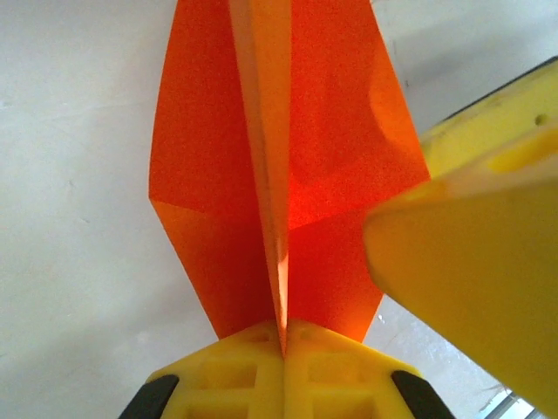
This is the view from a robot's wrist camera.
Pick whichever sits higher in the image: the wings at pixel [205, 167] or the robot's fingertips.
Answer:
the wings at pixel [205, 167]
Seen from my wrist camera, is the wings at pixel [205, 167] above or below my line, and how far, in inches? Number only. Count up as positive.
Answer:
+1.7
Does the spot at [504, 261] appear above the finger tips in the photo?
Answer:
yes
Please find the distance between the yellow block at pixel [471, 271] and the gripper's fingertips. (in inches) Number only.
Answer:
2.3
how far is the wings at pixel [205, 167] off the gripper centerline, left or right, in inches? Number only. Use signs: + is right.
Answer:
-0.8
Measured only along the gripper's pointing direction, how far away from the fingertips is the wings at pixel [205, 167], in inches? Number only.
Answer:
0.5
